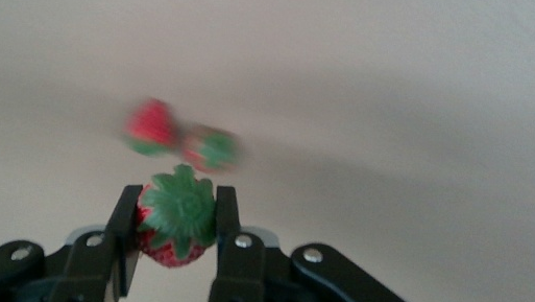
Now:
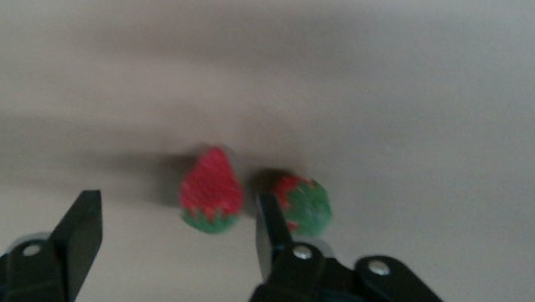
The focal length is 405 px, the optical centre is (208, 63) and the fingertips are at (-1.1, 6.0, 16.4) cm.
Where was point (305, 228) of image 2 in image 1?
[211, 161]
